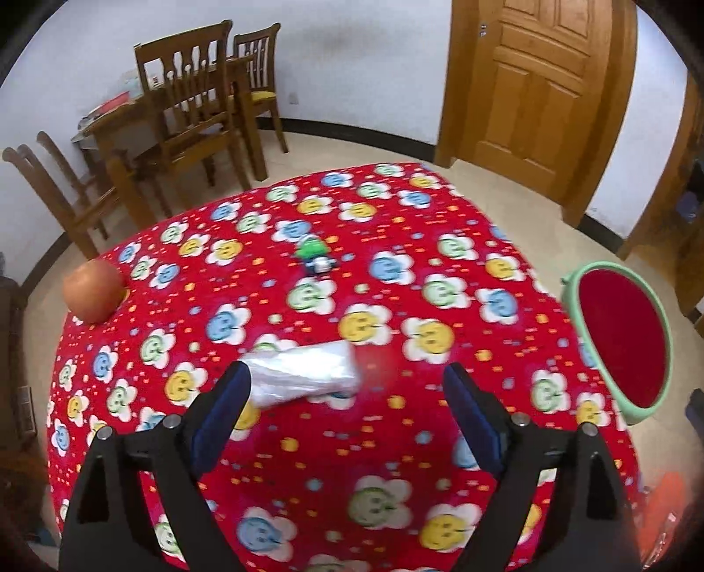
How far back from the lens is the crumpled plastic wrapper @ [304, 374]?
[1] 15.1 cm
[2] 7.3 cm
[1]
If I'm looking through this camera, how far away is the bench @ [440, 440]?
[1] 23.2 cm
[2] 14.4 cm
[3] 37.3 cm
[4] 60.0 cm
[2]
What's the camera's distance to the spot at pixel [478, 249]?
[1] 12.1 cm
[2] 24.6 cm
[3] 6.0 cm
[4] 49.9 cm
[2]
